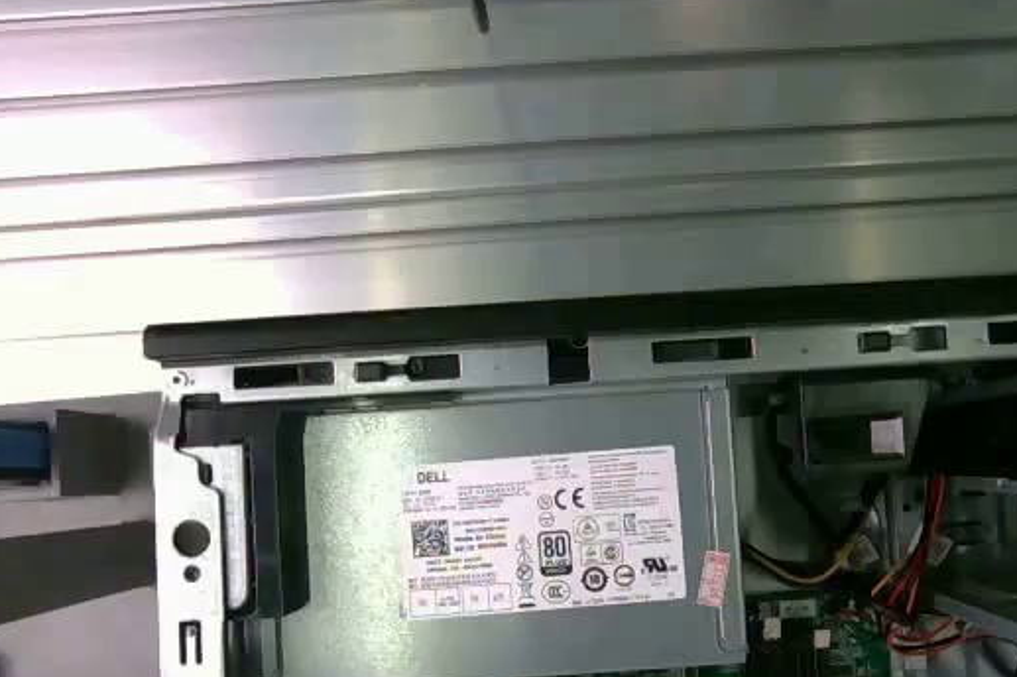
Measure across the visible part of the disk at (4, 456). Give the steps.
Actual size ≈ 2.4 cm
Endpoints: (3, 481), (6, 423)
Apparent size = sqrt((6 - 3)^2 + (481 - 423)^2) = 58 px
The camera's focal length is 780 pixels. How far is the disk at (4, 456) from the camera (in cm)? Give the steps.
Depth = focal length * actual size / apparent size = 780 * 2.4 / 58 = 32.3 cm
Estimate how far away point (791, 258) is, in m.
0.382
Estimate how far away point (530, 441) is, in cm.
21.6
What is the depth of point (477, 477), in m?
0.215
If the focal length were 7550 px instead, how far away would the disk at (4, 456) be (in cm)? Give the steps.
Depth = focal length * actual size / apparent size = 7550 * 2.4 / 58 = 312.4 cm
